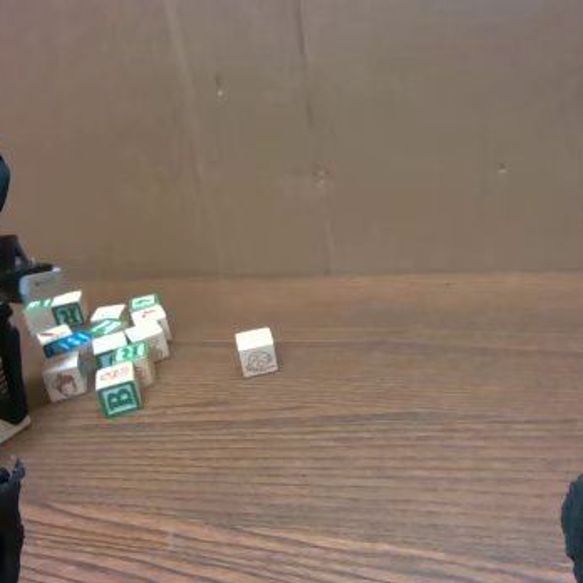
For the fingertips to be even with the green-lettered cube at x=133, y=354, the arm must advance 33.9 centimeters.
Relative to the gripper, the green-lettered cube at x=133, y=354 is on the left.
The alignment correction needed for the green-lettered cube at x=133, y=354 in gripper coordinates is 15.3 centimeters to the left and 17.0 centimeters down.
